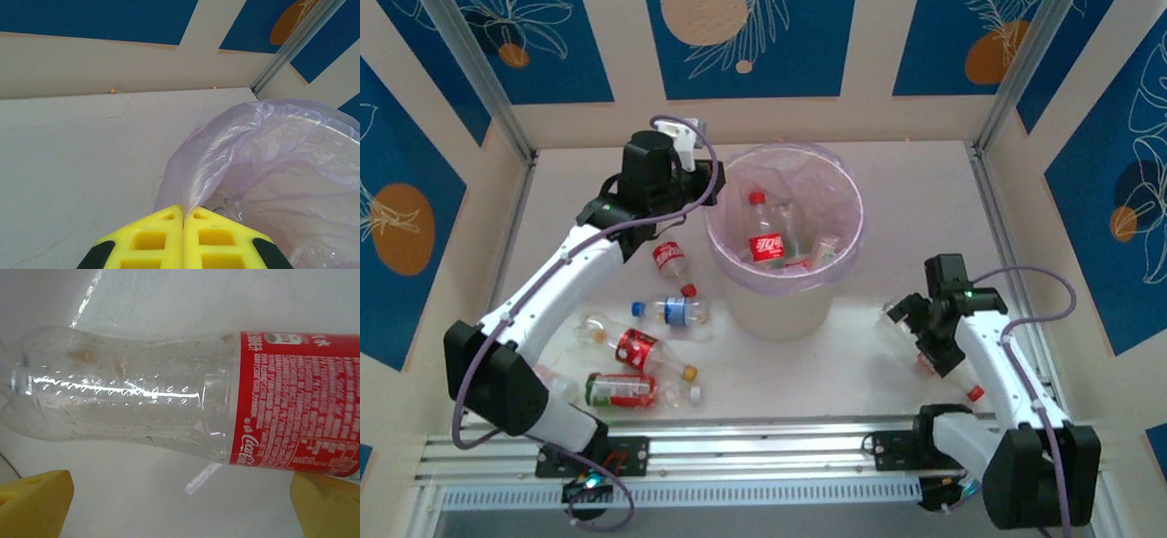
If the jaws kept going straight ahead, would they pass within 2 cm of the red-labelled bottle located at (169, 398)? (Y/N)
N
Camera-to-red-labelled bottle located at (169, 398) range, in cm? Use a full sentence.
The red-labelled bottle located at (169, 398) lies at roughly 9.3 cm from the camera.
